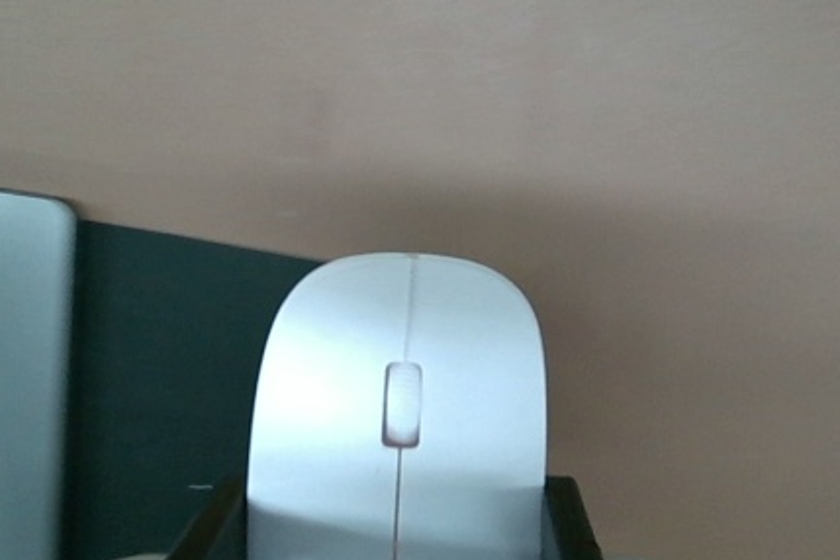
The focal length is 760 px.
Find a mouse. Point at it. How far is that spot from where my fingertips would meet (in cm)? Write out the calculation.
Where the fingertips would meet: at (395, 514), depth ≈ 16.4 cm
Mouse: at (394, 482), depth ≈ 14.5 cm
Forward = object depth − fingertip depth = 14.5 − 16.4 = -1.9 cm
Right of the fingertips ≈ 0.1 cm
Down from the fingertips ≈ -1.4 cm
Distance = √(forward² + right² + down²) = √((-1.9)² + 0.1² + (-1.4)²) = 2.4 cm
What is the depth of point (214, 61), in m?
0.314
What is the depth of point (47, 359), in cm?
32.6
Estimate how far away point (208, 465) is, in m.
0.340
